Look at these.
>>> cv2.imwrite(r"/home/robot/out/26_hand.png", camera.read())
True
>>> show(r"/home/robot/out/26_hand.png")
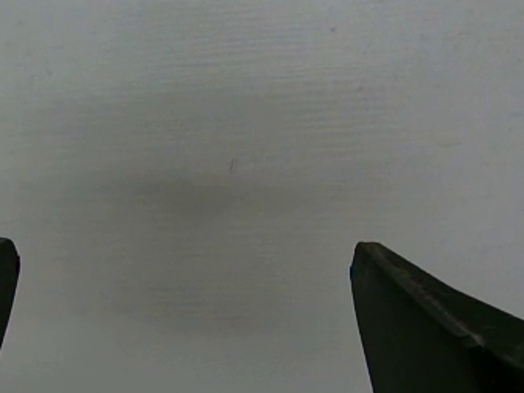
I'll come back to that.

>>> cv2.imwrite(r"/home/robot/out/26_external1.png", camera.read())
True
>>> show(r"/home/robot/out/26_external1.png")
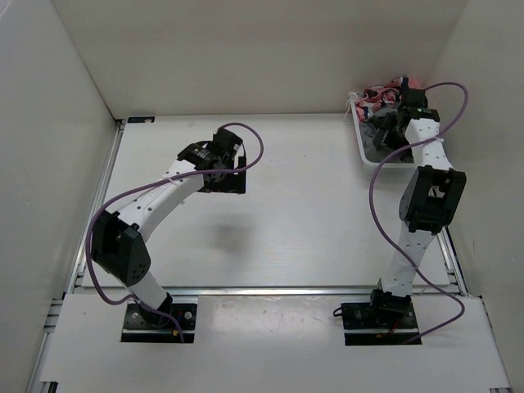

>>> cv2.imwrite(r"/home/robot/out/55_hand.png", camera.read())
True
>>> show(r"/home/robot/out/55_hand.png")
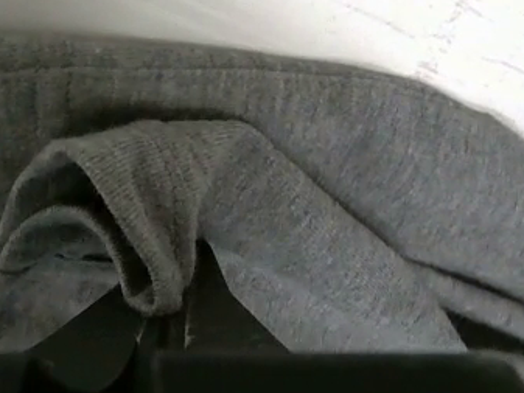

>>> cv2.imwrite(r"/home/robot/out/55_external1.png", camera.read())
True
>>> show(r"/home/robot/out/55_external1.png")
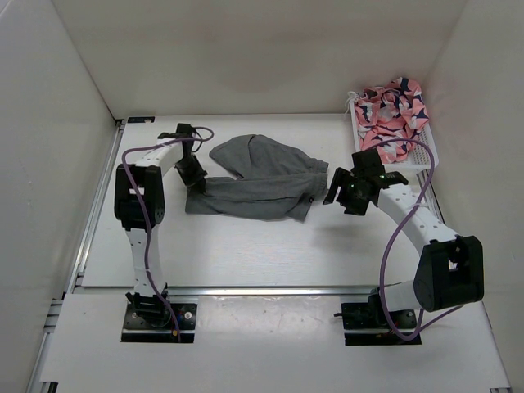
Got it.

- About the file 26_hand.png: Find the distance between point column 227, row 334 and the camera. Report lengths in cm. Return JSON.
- {"result_cm": 33.3}
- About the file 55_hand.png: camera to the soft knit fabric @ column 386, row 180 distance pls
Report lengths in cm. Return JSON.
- {"result_cm": 13.6}
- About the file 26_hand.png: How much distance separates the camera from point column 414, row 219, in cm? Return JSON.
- {"result_cm": 31.4}
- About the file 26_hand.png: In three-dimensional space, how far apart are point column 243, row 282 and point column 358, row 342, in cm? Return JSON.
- {"result_cm": 7.5}
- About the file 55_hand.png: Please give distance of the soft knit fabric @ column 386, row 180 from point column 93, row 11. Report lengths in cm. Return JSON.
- {"result_cm": 7.1}
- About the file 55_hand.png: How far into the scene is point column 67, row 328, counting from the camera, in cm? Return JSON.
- {"result_cm": 8.8}
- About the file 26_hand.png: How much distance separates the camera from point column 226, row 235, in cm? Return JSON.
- {"result_cm": 30.9}
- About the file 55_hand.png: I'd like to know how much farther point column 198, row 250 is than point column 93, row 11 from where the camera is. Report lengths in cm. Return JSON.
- {"result_cm": 2.6}
